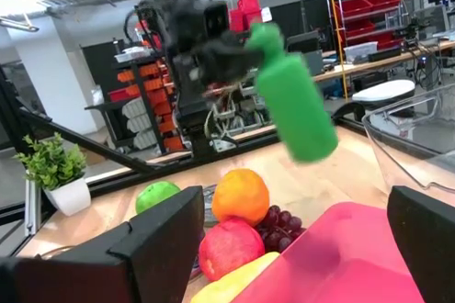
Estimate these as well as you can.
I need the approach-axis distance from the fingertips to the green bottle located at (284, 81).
282 mm.

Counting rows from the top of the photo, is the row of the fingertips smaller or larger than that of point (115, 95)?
Larger.

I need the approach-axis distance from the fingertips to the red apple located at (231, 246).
153 mm.

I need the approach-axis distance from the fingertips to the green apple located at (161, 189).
316 mm.

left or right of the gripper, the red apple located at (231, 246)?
Left.

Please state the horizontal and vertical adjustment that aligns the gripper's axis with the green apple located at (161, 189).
176 mm to the left, 170 mm down.

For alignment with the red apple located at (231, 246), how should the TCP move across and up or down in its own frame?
47 mm to the left, 146 mm down.

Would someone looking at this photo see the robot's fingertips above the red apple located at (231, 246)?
Yes.

